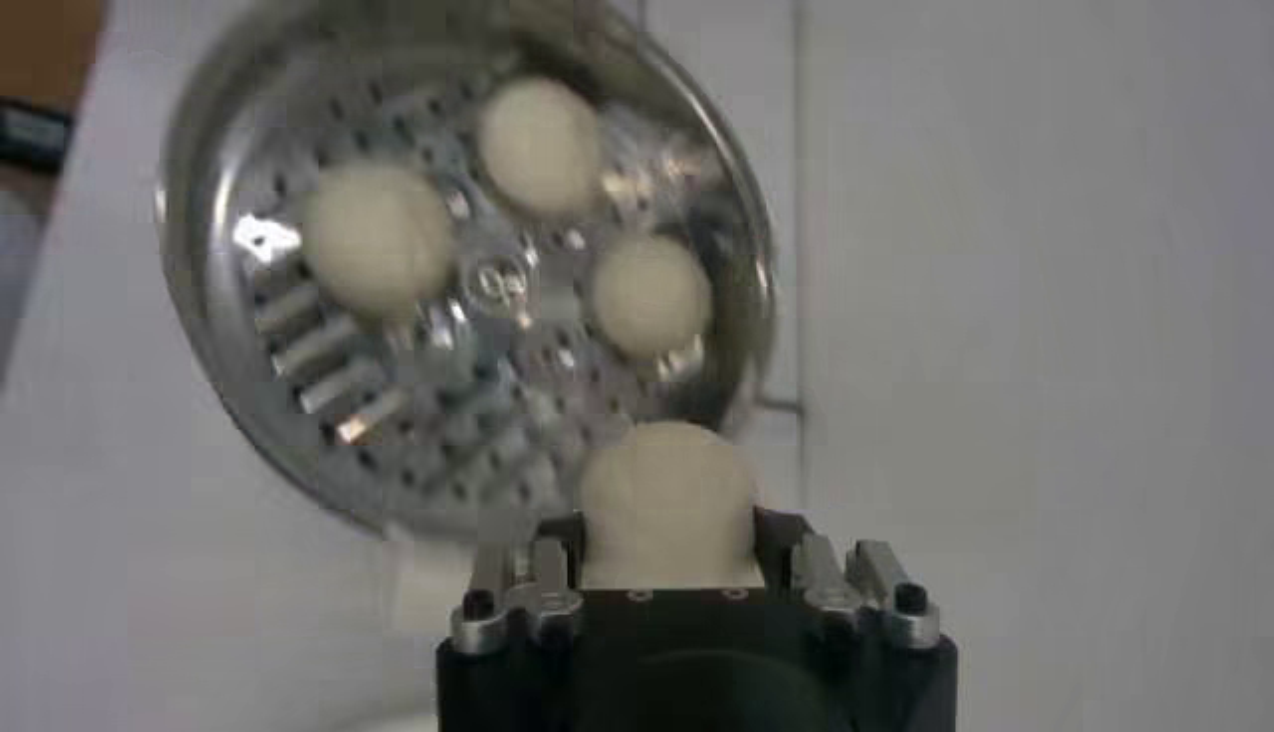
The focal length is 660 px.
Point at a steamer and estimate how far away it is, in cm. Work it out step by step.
Location: (259, 376)
Endpoints: (164, 270), (775, 270)
Span in pixels = 775 - 164 = 611 px
Actual span ~ 29.1 cm
Depth = focal length * actual span / span in pixels = 660 * 29.1 / 611 = 31.4 cm
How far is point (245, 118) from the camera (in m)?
0.32
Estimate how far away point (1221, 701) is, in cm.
34.5
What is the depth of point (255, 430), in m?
0.26
